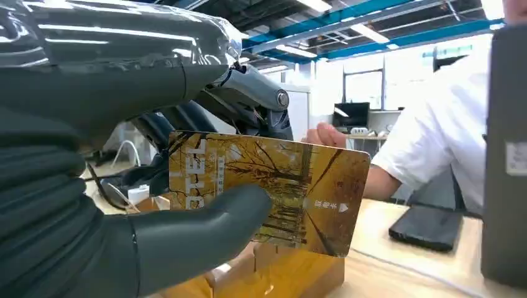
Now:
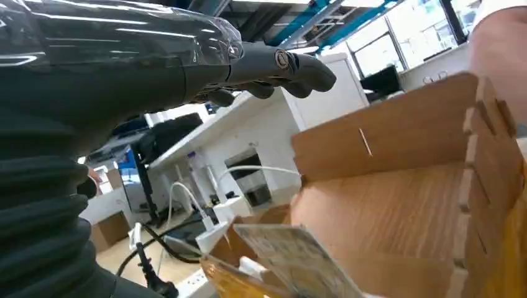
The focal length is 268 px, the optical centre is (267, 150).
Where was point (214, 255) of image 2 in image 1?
[138, 207]
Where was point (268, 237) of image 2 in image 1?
[165, 207]
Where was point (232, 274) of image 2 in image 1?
hidden
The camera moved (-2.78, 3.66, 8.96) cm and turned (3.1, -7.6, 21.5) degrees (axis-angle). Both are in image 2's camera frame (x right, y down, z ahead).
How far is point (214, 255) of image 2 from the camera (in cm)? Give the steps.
Match in image 1: (138, 207)
Lens distortion: small
Corrected for the turn = (138, 207) rotated by (-3.1, 7.6, -21.5) degrees = (208, 255)
Disparity in x = 208 − 214 = -6 px, too small to triangulate
Depth by eye ≈ 24.9 cm
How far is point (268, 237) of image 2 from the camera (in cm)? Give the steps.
Match in image 1: (165, 207)
Lens distortion: small
Corrected for the turn = (165, 207) rotated by (-3.1, 7.6, -21.5) degrees = (232, 246)
Disparity in x = 232 − 268 = -36 px
Pixels from centre = 232 − 267 = -35 px
Depth = (focal length × move right − pixels from centre × move ahead) / disparity = (268 × (-2.78) − (-35) × 8.96) / (-36) = (-745.04 − (-313.6)) / (-36) = -431.44 / (-36) = 12.0 cm
